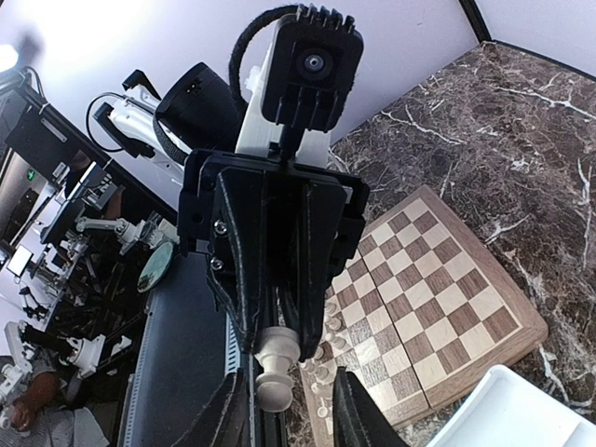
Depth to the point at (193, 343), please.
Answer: 637 mm
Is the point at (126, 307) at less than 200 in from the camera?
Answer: yes
